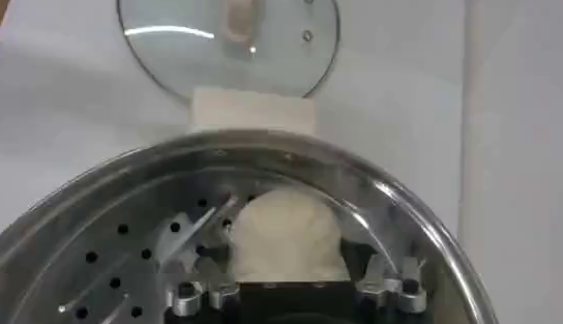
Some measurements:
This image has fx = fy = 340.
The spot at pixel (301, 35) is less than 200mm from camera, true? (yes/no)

No

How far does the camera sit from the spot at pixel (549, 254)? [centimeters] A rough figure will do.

36cm

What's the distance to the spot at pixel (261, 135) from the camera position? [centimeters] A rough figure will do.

19cm

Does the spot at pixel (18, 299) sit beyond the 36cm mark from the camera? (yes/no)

No

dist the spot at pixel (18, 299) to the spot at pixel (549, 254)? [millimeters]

466mm

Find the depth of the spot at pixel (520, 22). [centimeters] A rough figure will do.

47cm

